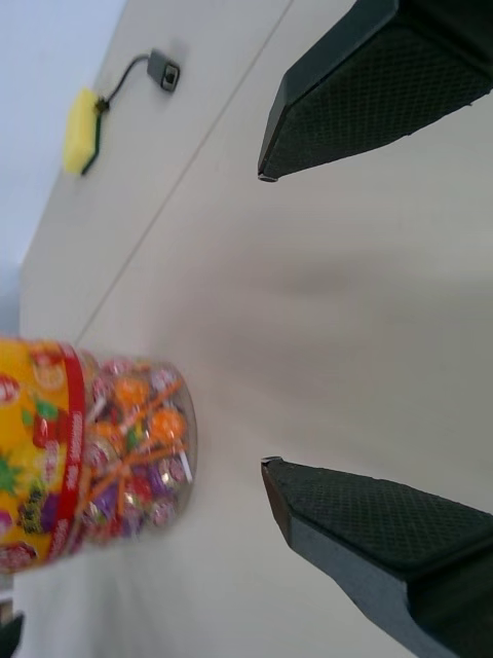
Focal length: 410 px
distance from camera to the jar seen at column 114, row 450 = 22.3 cm.
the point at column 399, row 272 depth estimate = 16.1 cm.
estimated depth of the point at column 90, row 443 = 21.6 cm.
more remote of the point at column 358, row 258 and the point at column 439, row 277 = The point at column 358, row 258.
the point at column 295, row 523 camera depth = 7.3 cm.
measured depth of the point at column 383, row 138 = 8.3 cm.
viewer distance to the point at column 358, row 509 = 7.2 cm.
